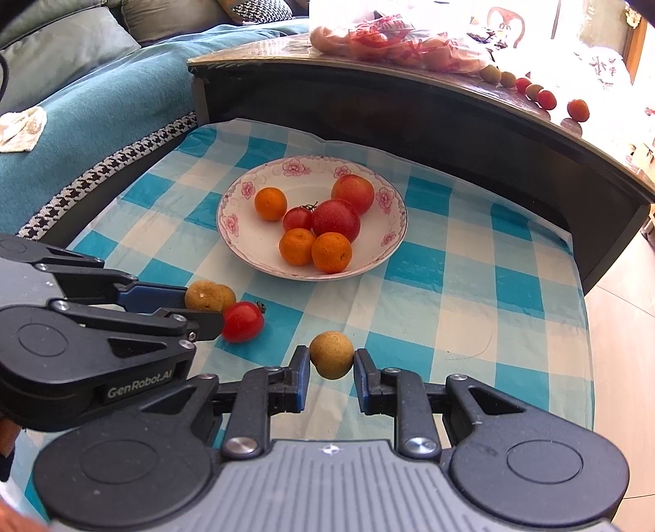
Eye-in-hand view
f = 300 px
I'm trying to tell which is farther from the camera, the point at [471, 409] or the point at [560, 352]. -> the point at [560, 352]
What's the camera's distance to the plastic bag @ [393, 41]? (in cm) -> 24.2cm
Can you see whether the point at [456, 305] or the point at [409, 180] is farther from the camera? -> the point at [409, 180]
Distance between the point at [552, 354] and the point at [206, 326] please
(in cm) -> 28.6cm
